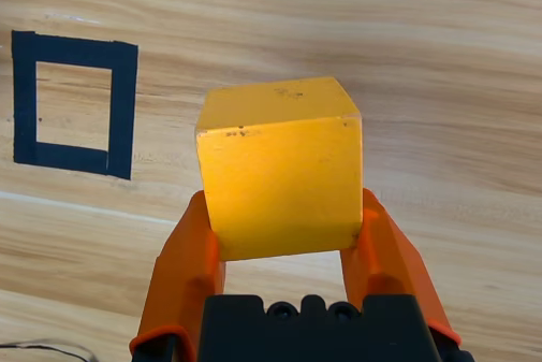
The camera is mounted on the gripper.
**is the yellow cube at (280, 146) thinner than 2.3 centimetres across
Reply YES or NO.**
NO.

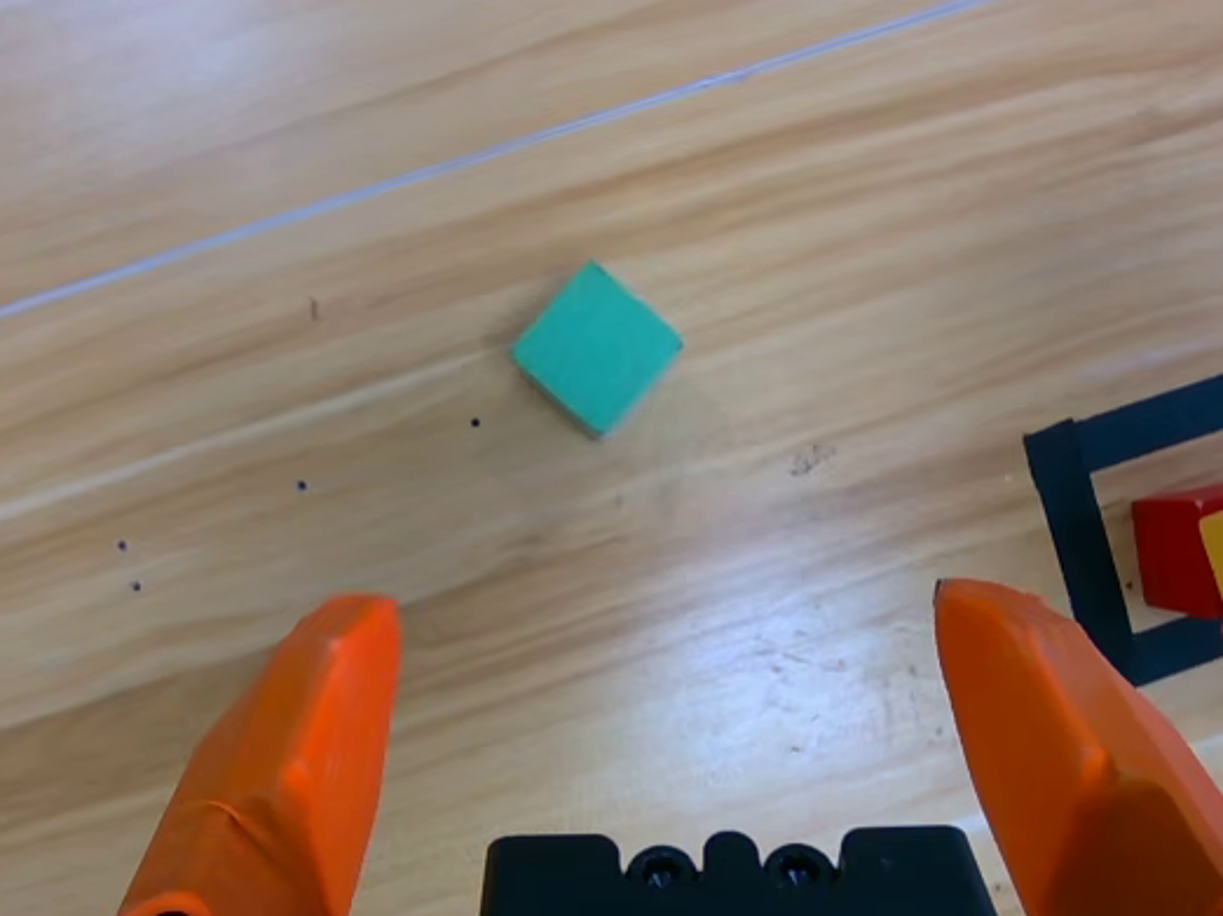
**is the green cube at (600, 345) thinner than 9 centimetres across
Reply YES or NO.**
YES.

